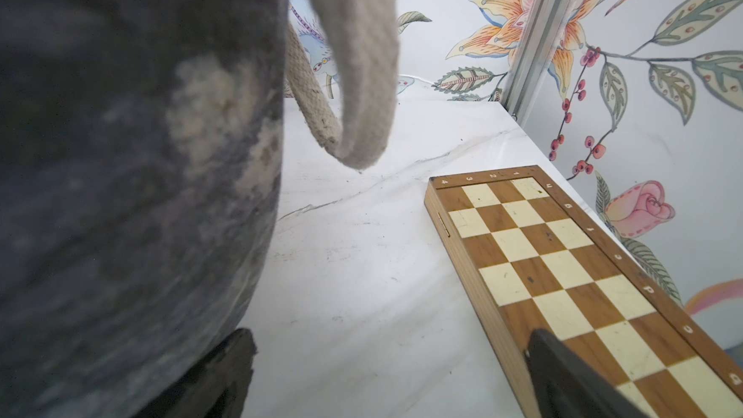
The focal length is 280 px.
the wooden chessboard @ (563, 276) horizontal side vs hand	right
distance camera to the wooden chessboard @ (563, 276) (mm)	198
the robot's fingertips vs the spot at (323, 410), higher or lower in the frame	higher
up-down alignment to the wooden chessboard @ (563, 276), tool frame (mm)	53 down
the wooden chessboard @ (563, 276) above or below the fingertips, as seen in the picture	above
